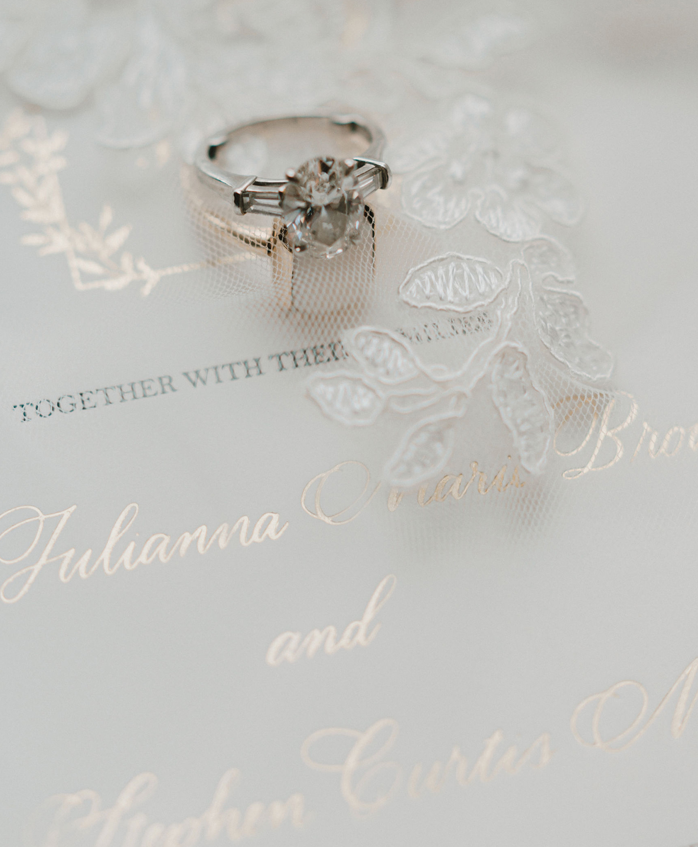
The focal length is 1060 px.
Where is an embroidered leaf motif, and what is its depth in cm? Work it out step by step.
Pixel: (523, 407)
Opposite edges: (504, 348), (541, 470)
Span in the image = √((541 − 504)² + (470 − 348)²) = 127 px
Physical span ≈ 1.3 cm
Depth = focal length × physical span / span in the image = 1060 × 1.3 / 127 = 10.9 cm
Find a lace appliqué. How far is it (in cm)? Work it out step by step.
Pixel: (490, 360)
Opposite edges: (345, 423), (581, 299)
Span in the image = √((581 − 345)² + (423 − 299)²) = 267 px
Physical span ≈ 2.7 cm
Depth = focal length × physical span / span in the image = 1060 × 2.7 / 267 = 10.7 cm
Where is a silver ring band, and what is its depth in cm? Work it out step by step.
Pixel: (273, 189)
Opposite edges: (199, 177), (382, 152)
Span in the image = √((382 − 199)² + (177 − 152)²) = 185 px
Physical span ≈ 2.0 cm
Depth = focal length × physical span / span in the image = 1060 × 2.0 / 185 = 11.5 cm
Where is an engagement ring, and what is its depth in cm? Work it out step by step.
Pixel: (303, 187)
Opposite edges: (198, 177), (386, 187)
Span in the image = √((386 − 198)² + (187 − 177)²) = 188 px
Physical span ≈ 2.0 cm
Depth = focal length × physical span / span in the image = 1060 × 2.0 / 188 = 11.3 cm
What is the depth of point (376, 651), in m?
0.10
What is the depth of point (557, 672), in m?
0.10
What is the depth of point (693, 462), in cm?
11.2
